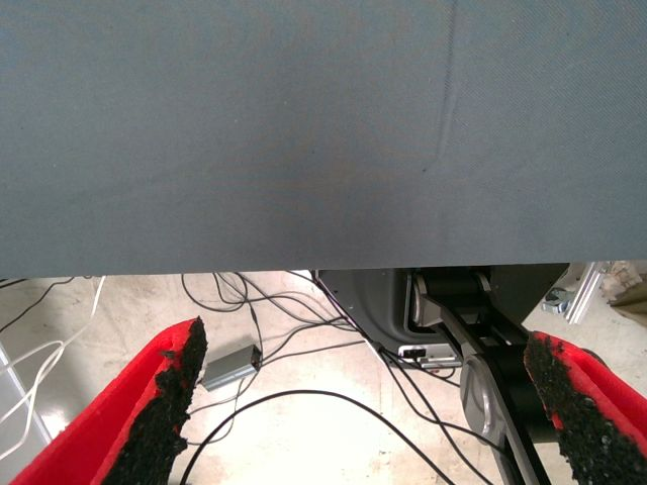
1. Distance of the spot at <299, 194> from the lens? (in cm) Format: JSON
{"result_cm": 23.3}
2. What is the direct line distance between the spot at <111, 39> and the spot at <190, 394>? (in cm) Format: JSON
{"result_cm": 18.8}
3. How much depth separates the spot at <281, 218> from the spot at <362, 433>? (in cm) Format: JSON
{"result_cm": 146.1}
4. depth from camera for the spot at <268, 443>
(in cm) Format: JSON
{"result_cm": 170.9}
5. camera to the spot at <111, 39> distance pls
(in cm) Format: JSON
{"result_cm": 19.2}
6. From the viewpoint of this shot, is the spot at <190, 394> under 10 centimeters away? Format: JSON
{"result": true}
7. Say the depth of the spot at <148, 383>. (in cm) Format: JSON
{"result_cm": 7.5}
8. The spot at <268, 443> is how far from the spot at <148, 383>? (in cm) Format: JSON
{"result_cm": 184.6}
